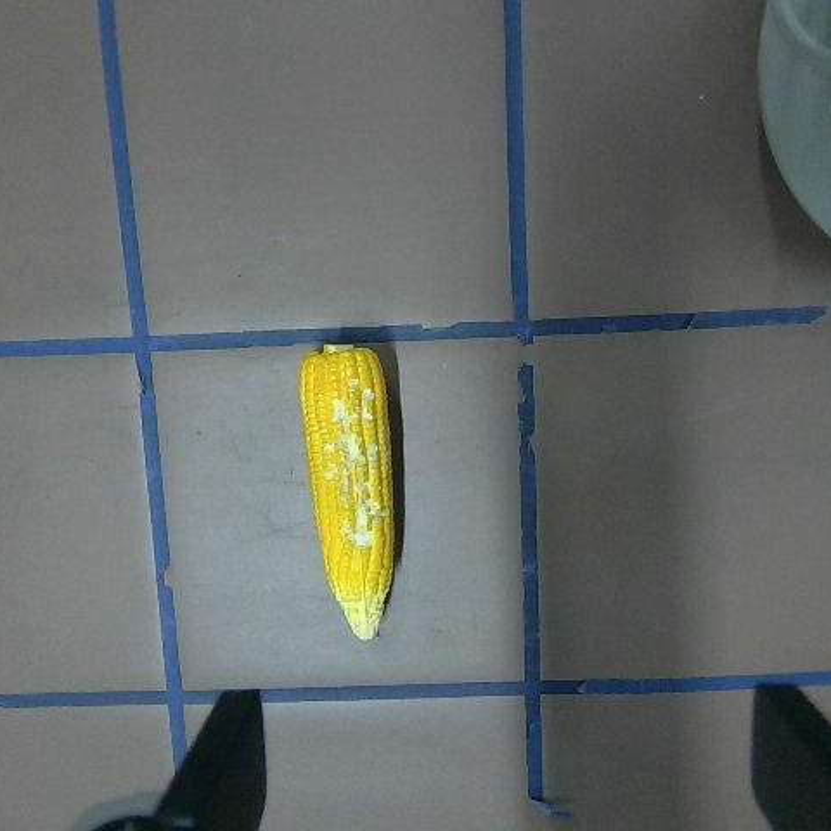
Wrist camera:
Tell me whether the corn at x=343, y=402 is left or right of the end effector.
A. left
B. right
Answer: A
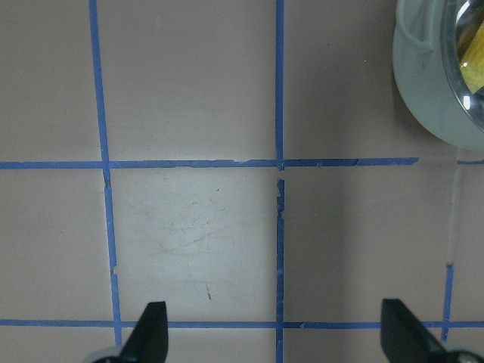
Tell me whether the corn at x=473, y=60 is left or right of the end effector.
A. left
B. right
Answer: B
